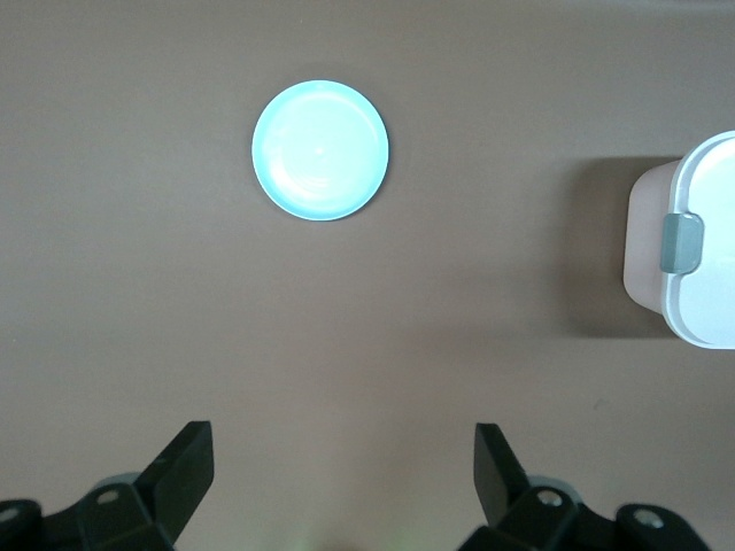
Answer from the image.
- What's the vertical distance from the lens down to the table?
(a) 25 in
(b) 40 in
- a
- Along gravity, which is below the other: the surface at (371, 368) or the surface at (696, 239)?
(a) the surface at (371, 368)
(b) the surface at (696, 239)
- a
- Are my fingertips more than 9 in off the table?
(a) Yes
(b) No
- a
